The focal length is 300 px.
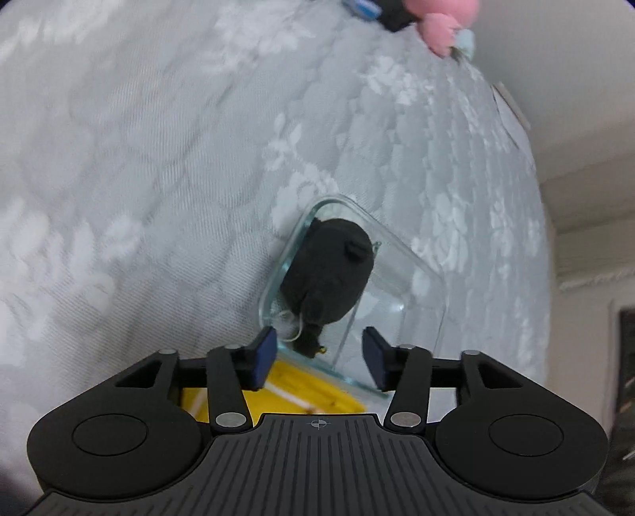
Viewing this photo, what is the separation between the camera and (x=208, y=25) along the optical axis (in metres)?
0.25

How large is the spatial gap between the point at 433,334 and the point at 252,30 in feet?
1.50

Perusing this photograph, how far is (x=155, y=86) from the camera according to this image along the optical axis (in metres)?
0.21

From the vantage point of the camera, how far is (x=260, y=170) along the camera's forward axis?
0.26 m

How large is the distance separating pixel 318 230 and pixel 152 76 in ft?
0.73

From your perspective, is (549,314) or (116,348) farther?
(549,314)

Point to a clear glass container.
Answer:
[421,278]

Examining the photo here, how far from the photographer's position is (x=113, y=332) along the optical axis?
0.17 metres

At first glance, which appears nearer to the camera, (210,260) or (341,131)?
(210,260)

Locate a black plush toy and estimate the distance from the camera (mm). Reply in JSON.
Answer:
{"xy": [330, 274], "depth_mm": 212}

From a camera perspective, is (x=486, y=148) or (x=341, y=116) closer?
(x=341, y=116)

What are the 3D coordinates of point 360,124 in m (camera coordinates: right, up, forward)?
(0.055, 0.180, 0.355)

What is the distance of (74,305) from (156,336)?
0.07 metres

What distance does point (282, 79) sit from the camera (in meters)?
0.30

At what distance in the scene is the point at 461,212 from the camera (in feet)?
1.49

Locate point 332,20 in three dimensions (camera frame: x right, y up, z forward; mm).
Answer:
(23, 412, 381)

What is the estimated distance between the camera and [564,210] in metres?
1.24

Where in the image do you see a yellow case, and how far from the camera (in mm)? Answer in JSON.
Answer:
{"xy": [302, 397], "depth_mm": 232}

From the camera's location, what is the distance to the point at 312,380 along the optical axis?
239 millimetres

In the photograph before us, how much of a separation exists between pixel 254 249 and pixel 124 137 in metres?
0.15
